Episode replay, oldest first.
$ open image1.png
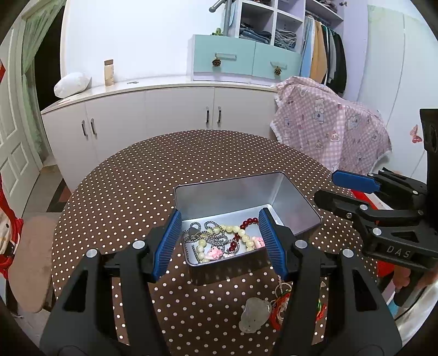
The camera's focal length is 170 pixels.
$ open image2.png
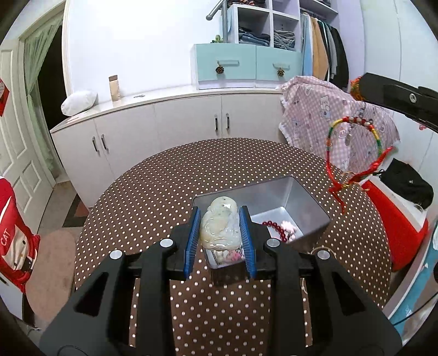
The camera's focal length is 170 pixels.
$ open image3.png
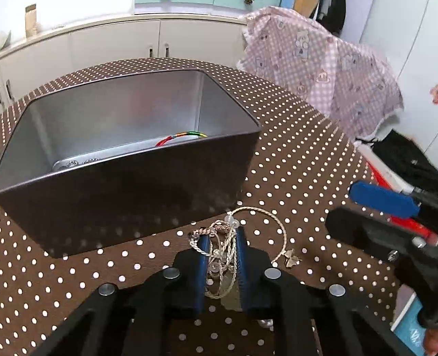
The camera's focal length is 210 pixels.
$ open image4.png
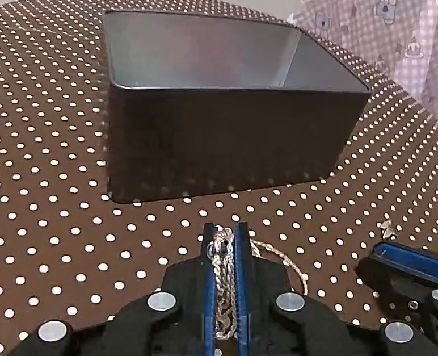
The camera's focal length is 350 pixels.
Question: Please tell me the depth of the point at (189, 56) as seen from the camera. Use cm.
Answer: Roughly 22.7 cm.

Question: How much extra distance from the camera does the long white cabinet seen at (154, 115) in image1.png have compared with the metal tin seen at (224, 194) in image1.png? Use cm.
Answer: Roughly 63.1 cm.

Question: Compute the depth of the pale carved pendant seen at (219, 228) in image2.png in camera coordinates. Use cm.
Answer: Roughly 10.9 cm.

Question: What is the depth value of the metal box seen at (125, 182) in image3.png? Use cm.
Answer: Roughly 8.4 cm.

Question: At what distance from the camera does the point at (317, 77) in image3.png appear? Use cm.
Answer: Roughly 62.5 cm.

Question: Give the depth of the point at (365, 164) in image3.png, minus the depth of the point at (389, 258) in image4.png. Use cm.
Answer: 4.9 cm.

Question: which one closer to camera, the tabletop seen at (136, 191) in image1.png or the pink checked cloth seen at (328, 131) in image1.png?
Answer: The tabletop.

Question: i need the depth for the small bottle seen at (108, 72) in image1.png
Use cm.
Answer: Roughly 85.1 cm.

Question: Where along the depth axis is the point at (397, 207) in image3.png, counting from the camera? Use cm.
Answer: Roughly 11.1 cm.

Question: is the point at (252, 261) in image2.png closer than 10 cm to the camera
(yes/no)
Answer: Yes.

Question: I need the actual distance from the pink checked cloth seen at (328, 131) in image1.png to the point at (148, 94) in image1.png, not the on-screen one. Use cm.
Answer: Roughly 93.2 cm.

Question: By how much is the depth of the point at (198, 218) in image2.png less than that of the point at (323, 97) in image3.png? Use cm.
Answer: 52.5 cm.

